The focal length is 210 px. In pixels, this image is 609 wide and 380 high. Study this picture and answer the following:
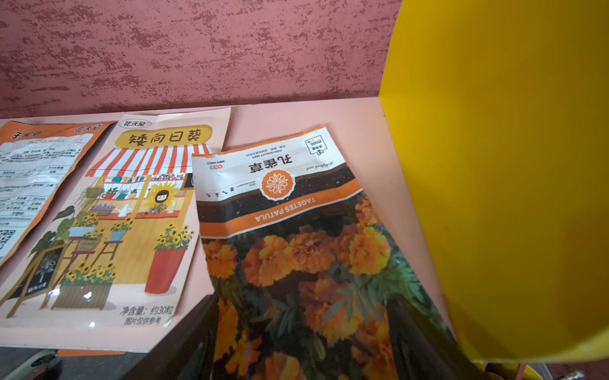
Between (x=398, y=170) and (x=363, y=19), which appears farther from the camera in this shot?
(x=363, y=19)

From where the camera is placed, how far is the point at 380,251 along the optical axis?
0.122m

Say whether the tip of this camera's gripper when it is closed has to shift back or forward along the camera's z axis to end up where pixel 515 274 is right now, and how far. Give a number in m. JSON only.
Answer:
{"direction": "back", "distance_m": 0.024}

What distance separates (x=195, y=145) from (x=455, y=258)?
20.1 centimetres

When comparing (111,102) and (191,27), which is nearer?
(191,27)

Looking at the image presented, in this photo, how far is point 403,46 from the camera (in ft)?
0.505

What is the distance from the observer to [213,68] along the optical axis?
340 millimetres

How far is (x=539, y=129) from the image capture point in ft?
0.205

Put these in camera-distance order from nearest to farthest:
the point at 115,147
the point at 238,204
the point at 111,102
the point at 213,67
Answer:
the point at 238,204 → the point at 115,147 → the point at 213,67 → the point at 111,102

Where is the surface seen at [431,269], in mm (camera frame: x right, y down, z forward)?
(74, 44, 120)

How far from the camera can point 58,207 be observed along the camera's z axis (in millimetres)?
161

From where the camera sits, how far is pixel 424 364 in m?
0.068

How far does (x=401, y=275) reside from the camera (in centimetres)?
11.5

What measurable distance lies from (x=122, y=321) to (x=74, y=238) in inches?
2.88

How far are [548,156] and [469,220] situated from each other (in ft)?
0.128

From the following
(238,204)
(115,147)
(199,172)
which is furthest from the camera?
(115,147)

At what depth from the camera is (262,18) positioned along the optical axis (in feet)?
0.960

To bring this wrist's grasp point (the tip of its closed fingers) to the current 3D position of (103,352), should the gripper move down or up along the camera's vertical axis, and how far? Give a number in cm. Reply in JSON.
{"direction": "down", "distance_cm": 3.1}

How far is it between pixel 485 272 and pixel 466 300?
0.063 feet

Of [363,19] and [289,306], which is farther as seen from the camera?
[363,19]

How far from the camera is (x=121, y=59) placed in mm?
323

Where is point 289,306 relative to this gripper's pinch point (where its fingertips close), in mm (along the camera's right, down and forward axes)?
(-6, 7, 13)

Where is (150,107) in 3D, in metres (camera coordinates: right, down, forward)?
(-0.273, -0.133, 0.388)

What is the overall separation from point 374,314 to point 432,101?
0.363ft

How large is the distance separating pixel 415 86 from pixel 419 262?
10.3 centimetres

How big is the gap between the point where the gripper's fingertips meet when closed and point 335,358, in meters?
0.025

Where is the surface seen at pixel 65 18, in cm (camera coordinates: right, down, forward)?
(-31.4, -20.8, 28.3)
